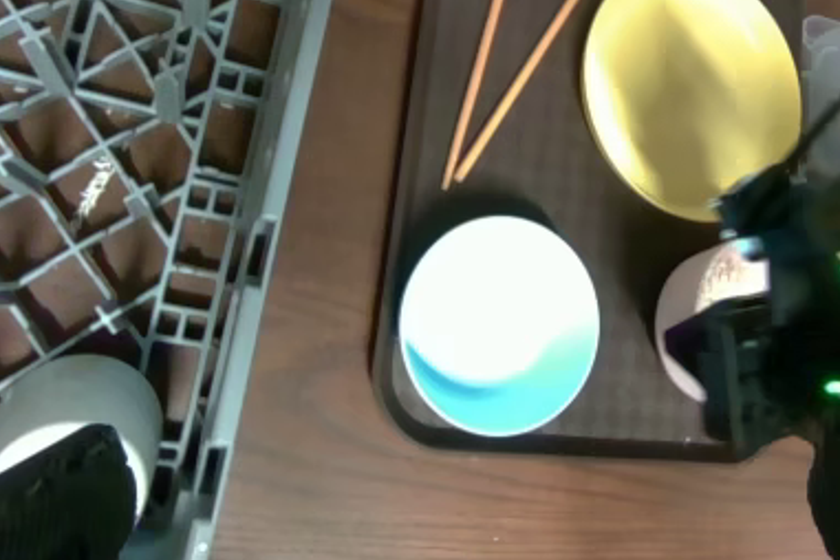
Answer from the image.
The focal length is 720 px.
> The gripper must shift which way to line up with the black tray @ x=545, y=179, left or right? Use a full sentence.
To reach the black tray @ x=545, y=179, the hand has to go right.
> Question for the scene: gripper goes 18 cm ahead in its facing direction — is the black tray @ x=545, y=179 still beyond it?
yes
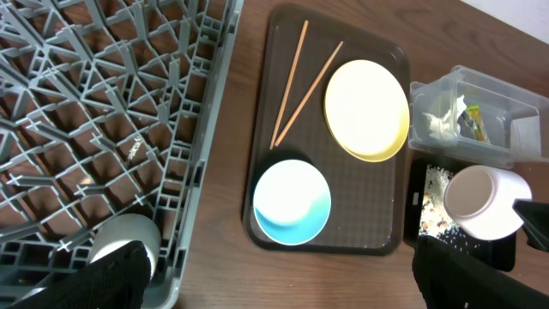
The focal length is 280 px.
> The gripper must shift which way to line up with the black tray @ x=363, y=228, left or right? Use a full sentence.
To reach the black tray @ x=363, y=228, the hand has to go right.
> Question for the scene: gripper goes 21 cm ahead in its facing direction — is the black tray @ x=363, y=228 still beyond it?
yes
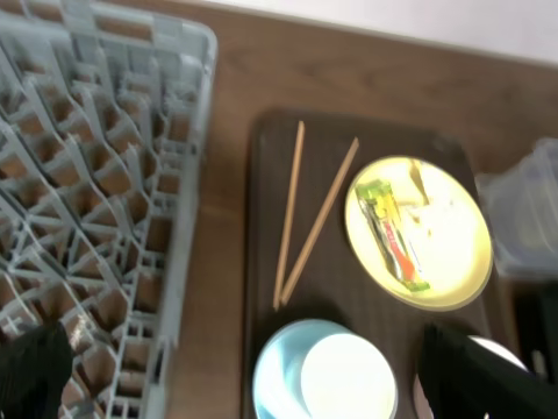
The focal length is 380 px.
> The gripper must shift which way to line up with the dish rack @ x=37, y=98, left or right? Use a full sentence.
To reach the dish rack @ x=37, y=98, the hand has to go left.
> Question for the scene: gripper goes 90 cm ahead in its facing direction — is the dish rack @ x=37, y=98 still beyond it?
no
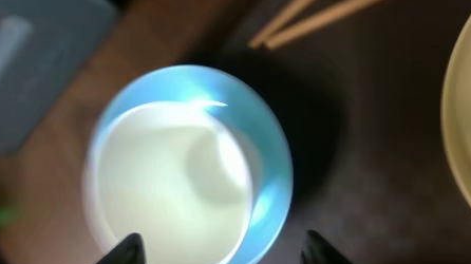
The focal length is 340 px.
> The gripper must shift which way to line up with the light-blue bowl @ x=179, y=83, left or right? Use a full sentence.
To reach the light-blue bowl @ x=179, y=83, the hand has to go left.
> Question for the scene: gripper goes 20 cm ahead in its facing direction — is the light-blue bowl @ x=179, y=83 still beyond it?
no
